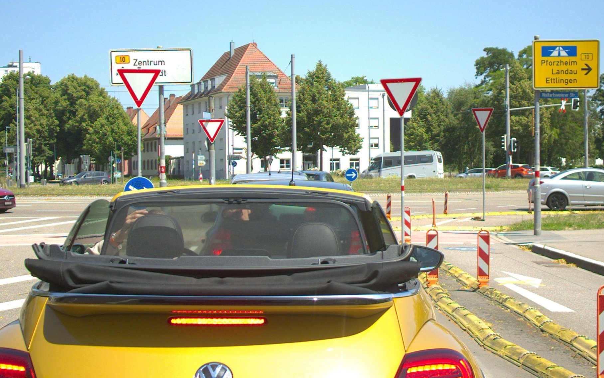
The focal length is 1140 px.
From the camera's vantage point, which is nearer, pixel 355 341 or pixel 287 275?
pixel 355 341

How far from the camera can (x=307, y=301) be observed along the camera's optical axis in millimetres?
3638

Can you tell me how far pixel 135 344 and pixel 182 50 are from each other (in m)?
22.4

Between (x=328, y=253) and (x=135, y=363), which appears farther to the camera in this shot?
(x=328, y=253)

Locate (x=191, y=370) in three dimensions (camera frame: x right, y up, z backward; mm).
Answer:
(-327, -534, -3382)

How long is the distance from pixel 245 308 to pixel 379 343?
0.44 m

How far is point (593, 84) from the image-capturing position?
84.1 feet

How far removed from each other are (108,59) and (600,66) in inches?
432

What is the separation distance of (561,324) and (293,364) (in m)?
7.87

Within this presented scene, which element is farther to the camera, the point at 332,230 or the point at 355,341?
the point at 332,230

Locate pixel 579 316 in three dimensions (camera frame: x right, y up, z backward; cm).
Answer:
(297, -136, -1221)

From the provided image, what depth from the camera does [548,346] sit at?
9981 mm

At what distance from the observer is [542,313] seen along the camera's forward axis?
11780 millimetres

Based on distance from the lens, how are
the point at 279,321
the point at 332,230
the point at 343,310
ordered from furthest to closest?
1. the point at 332,230
2. the point at 343,310
3. the point at 279,321

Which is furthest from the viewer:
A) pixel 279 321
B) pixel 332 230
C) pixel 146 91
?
pixel 146 91

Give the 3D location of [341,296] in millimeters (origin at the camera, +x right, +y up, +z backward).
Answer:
(126, -347, -3690)

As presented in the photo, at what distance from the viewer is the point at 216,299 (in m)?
3.73

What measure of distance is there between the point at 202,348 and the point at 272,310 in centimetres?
29

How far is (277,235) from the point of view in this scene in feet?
15.3

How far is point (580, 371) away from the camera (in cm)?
878

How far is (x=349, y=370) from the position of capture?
3.43m

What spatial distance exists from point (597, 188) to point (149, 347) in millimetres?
35263

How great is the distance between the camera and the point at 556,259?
19969 millimetres
